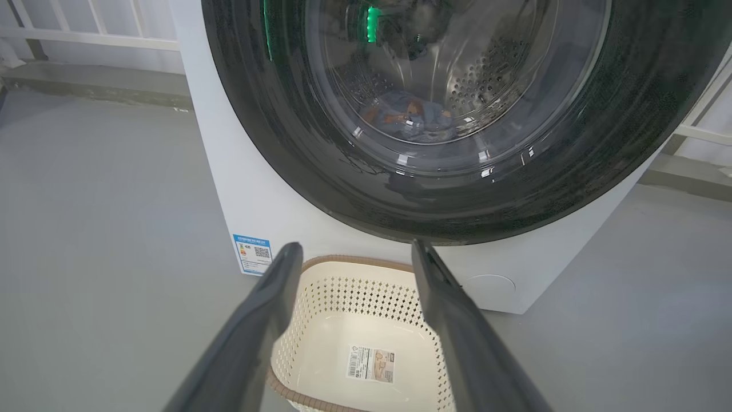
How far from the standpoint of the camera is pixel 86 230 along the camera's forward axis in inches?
24.83

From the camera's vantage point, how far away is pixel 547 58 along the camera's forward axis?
0.937ft

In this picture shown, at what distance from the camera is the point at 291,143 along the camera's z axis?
34.9 cm

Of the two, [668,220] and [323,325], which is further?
[668,220]

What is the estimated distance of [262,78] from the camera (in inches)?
12.10

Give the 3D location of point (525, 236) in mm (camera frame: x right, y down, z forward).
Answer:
(250, 60, 437)

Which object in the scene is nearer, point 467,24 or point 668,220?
point 467,24

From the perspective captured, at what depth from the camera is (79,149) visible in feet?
2.715

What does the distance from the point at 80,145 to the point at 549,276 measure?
131.6cm

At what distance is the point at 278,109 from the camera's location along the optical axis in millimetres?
329

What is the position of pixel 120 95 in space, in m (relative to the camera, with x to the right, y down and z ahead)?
(-0.926, -0.391, 1.019)

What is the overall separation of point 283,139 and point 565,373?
0.638m

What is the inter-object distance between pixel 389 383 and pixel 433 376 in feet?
0.248

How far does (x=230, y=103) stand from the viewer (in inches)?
12.57

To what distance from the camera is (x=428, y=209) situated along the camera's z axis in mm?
381

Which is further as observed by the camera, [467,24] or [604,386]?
[604,386]

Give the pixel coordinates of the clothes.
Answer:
(408, 118)

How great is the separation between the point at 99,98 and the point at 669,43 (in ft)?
5.193
